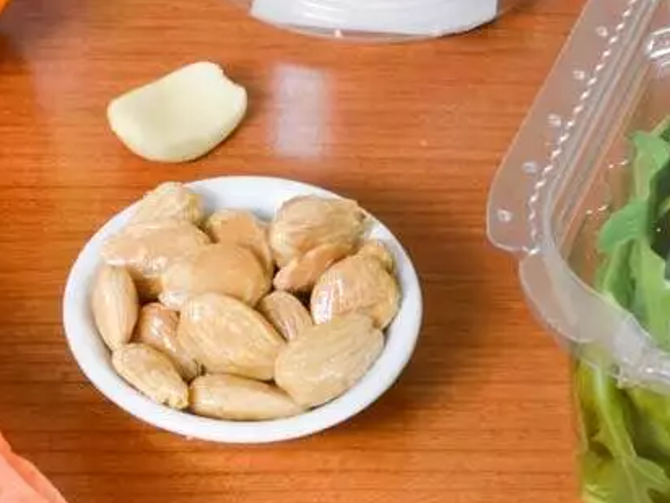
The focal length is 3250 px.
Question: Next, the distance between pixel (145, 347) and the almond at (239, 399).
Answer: 0.022 meters

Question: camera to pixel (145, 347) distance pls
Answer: 0.627 meters

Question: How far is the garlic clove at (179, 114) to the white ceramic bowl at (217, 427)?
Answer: 0.099 meters

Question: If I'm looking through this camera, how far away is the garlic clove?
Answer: 0.694 meters

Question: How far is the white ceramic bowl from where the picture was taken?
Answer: 0.614 meters

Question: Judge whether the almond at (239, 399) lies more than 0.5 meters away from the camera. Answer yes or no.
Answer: yes

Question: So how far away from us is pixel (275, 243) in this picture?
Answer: 0.651 meters

